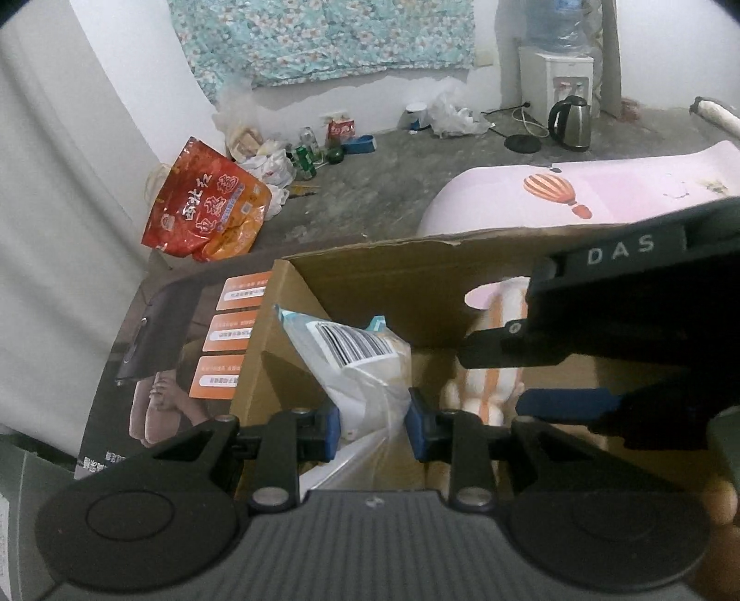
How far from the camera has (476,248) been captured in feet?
0.57

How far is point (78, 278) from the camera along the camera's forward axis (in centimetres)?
85.0

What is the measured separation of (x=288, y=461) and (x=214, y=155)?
1.21 meters

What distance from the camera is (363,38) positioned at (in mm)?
1077

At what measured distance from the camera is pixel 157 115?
2.873 ft

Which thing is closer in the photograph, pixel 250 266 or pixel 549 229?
pixel 549 229

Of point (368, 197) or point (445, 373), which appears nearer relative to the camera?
point (445, 373)

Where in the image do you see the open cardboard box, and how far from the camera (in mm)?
[416,268], 190 mm

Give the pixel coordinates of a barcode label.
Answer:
[347,344]

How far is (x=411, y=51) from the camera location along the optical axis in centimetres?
113.3

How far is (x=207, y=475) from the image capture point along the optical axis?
0.209 feet

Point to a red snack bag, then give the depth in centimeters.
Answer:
(208,204), 104.4 centimeters

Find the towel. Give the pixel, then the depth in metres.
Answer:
(490, 384), 0.175 metres

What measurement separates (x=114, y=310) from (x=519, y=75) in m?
1.95

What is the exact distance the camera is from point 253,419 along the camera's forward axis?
0.15m

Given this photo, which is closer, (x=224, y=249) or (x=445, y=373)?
(x=445, y=373)

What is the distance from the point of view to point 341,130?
1395mm

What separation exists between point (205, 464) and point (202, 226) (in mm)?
1168

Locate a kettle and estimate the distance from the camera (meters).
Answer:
[570, 121], 1.012 meters

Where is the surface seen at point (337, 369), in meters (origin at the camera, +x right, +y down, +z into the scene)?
(-0.013, 0.019, 0.126)

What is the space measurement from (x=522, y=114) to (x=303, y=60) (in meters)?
0.99

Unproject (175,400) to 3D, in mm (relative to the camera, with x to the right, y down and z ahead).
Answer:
(-238, 100, 361)
